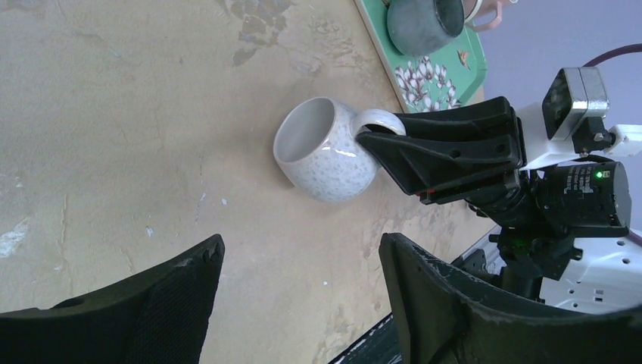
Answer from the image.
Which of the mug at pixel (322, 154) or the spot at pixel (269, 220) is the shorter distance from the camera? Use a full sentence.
In the depth comparison of the mug at pixel (322, 154) and the spot at pixel (269, 220), the closer one is the mug at pixel (322, 154).
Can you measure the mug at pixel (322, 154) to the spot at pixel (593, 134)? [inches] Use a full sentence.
From the mug at pixel (322, 154) to the spot at pixel (593, 134) it is 7.7in.
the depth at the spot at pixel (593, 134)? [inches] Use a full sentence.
The depth at the spot at pixel (593, 134) is 8.7in.
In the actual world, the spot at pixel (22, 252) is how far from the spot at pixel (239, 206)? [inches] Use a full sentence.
The estimated distance from the spot at pixel (239, 206) to the spot at pixel (22, 252) is 6.5in.
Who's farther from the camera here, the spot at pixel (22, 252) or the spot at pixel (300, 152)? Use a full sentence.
Of the spot at pixel (22, 252) and the spot at pixel (300, 152), the one farther from the camera is the spot at pixel (300, 152).
